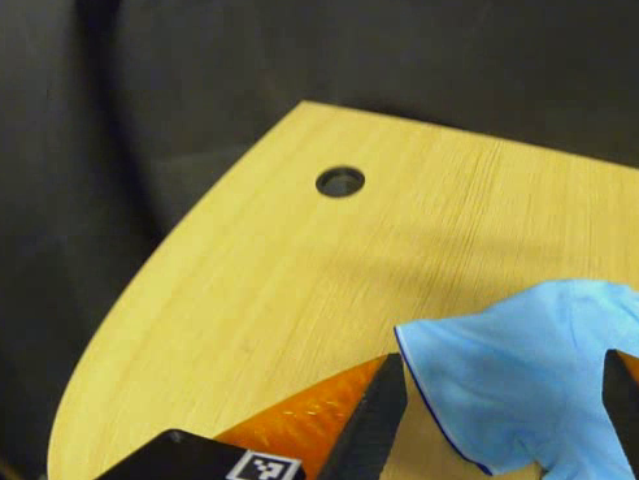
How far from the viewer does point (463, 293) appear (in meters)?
0.338

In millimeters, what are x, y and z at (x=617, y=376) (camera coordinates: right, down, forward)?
(96, 59, 110)

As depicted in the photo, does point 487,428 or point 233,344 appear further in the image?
point 233,344

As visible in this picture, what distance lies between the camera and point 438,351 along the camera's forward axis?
303 millimetres

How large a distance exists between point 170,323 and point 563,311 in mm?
351

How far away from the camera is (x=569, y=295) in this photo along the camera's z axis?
0.980 ft

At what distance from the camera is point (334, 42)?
1.517 ft

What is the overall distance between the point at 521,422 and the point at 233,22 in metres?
0.606

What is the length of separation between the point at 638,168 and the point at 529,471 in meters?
0.413

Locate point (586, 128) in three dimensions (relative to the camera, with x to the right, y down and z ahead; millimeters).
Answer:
(292, -143, 376)

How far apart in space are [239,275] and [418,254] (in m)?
0.174

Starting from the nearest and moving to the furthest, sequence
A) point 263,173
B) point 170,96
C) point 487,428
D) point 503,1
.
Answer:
1. point 487,428
2. point 503,1
3. point 263,173
4. point 170,96

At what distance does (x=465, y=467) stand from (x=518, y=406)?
0.066m

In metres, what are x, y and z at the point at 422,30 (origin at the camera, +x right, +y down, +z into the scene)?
(0.093, -0.254, 0.386)

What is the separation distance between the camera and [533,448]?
23.0 centimetres

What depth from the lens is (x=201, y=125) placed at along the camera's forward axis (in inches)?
25.73

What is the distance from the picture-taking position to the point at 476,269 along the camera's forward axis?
35.2cm

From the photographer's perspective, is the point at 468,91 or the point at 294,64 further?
the point at 294,64

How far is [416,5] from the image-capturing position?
0.365 metres

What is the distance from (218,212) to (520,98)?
1.213 feet

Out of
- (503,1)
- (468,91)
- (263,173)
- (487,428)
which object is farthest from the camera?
(263,173)

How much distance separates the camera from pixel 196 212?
474 mm
